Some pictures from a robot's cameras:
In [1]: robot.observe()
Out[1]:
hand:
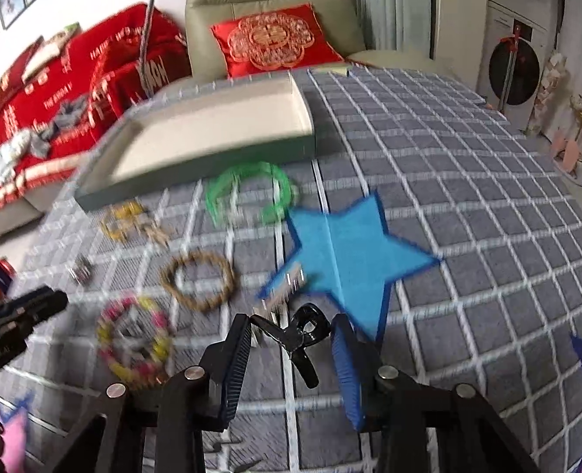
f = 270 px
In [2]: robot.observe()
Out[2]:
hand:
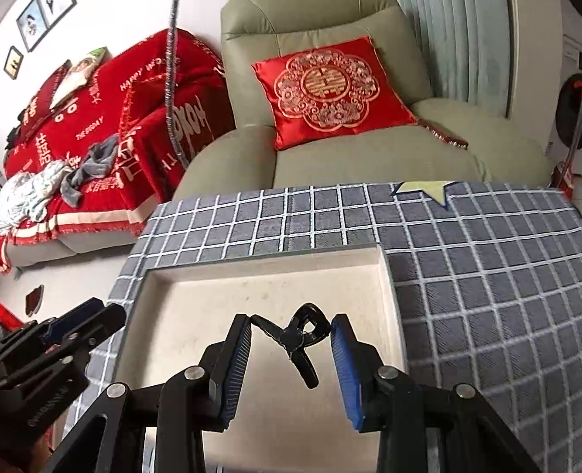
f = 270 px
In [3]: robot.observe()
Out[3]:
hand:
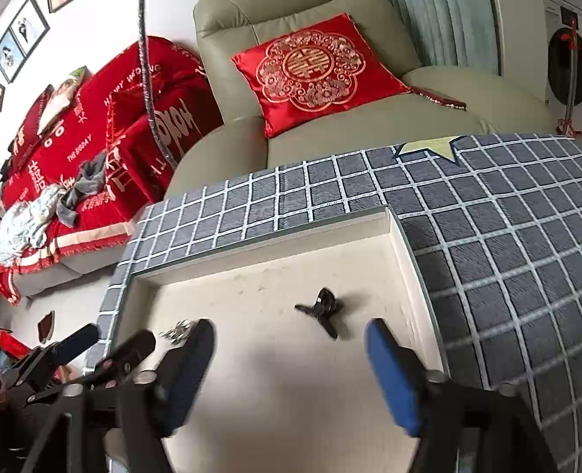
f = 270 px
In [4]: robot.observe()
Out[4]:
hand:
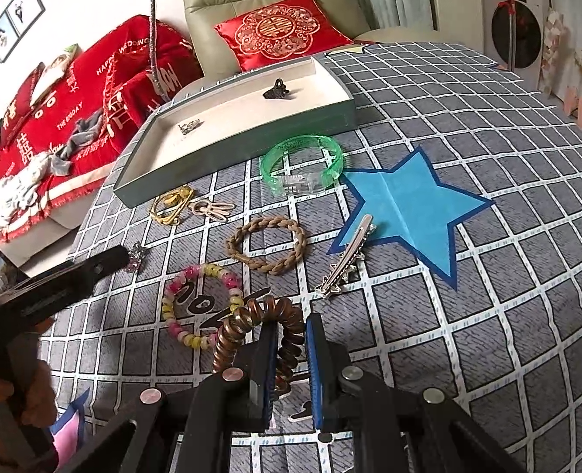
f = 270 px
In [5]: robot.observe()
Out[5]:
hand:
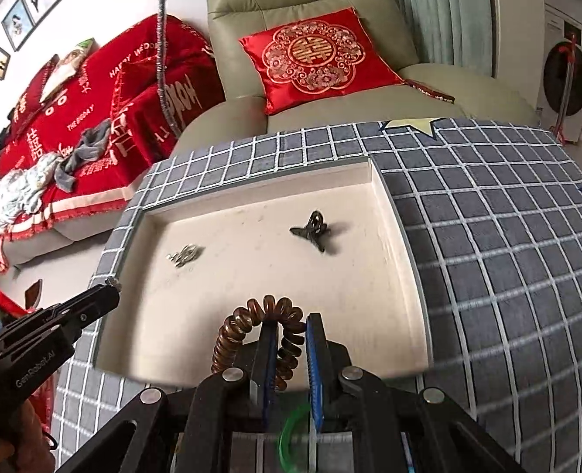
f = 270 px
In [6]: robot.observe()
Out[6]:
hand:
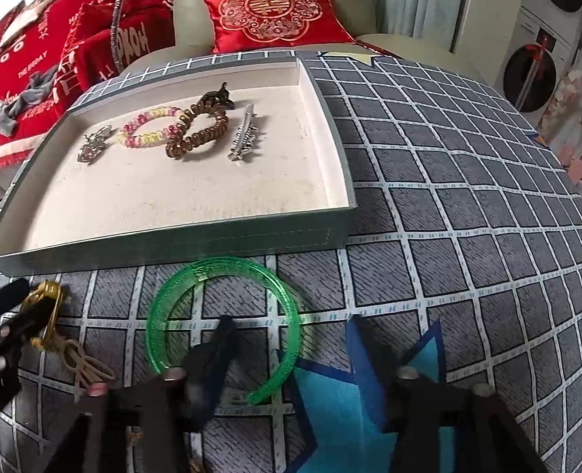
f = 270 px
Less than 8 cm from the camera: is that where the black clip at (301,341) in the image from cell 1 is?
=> no
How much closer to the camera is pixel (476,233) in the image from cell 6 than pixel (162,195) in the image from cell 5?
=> 24 cm
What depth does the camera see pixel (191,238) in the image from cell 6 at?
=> around 12 cm
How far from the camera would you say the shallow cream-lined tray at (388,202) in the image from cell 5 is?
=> around 23 cm
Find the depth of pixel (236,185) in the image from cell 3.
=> around 37 cm
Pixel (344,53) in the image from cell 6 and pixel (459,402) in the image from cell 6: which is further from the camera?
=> pixel (344,53) in the image from cell 6
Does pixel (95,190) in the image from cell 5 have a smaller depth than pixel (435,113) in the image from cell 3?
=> no
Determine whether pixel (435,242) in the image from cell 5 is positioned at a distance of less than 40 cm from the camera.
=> yes
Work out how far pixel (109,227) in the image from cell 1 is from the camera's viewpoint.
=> around 24 cm
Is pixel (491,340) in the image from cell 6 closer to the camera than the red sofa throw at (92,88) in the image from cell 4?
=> yes
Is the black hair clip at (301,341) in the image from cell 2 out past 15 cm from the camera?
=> no
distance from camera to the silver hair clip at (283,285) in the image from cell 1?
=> around 17 cm
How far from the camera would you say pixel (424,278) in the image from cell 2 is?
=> around 26 cm
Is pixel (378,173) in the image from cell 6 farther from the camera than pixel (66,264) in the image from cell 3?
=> no
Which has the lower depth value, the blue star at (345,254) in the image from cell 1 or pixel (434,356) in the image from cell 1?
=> pixel (434,356) in the image from cell 1
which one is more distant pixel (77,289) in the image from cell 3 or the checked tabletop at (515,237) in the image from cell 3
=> pixel (77,289) in the image from cell 3
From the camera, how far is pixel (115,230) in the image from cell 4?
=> around 28 cm
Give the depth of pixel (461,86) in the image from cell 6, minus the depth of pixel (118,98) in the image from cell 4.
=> -43 cm
